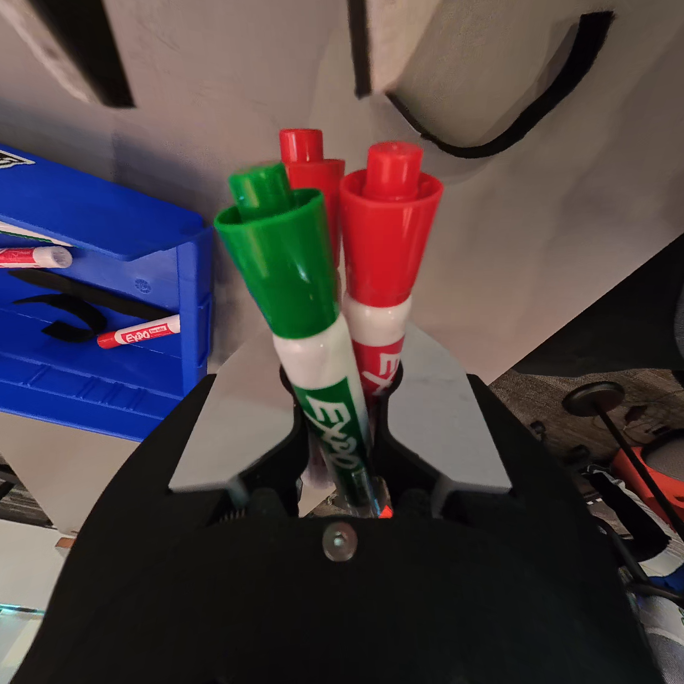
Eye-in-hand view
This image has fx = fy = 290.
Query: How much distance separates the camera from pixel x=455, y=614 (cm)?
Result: The depth of pixel x=455, y=614 is 4.4 cm.
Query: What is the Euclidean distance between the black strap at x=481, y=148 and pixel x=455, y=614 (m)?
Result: Going straight from the black strap at x=481, y=148 to pixel x=455, y=614 covers 0.234 m.
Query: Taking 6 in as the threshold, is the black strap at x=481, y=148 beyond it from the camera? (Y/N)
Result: Y
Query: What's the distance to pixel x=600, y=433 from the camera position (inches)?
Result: The range from the camera to pixel x=600, y=433 is 62.2 in.
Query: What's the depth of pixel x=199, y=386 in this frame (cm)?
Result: The range from the camera to pixel x=199, y=386 is 8.7 cm.
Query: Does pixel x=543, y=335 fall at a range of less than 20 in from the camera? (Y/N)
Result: Y
